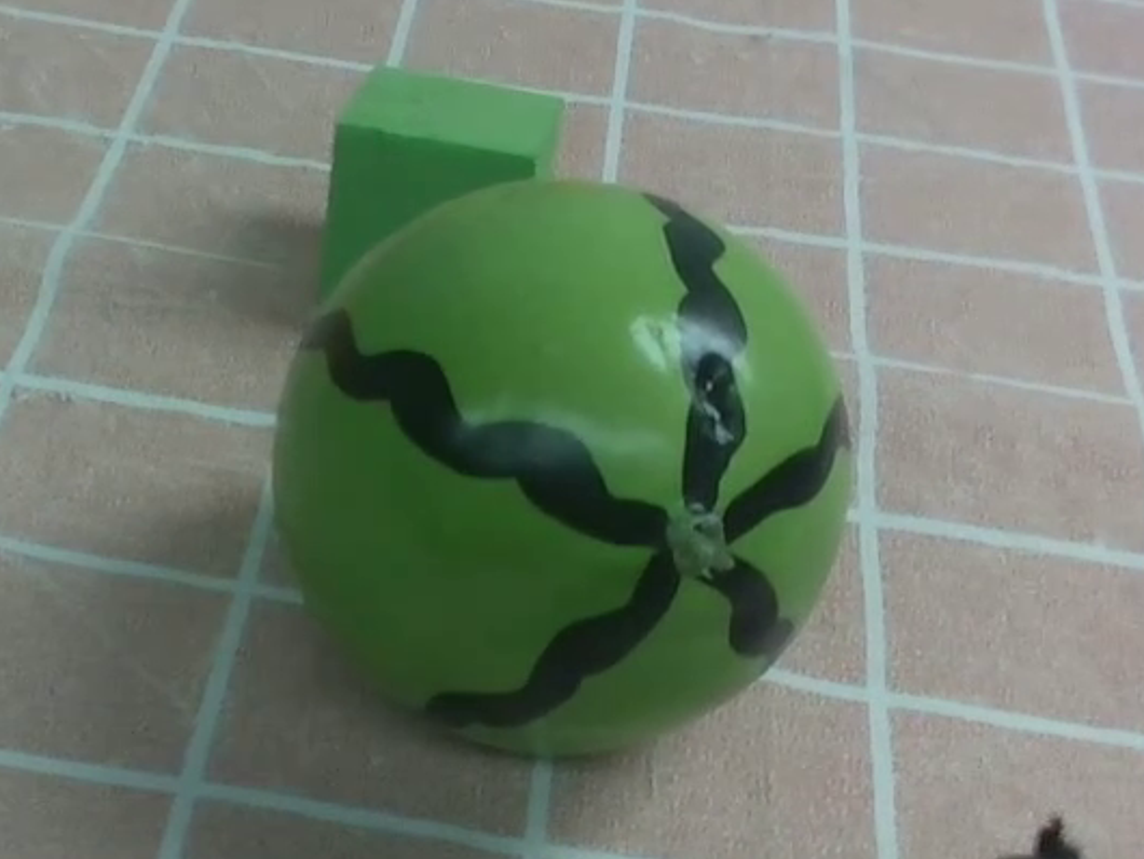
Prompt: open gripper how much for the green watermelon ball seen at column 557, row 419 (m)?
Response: around 0.073 m

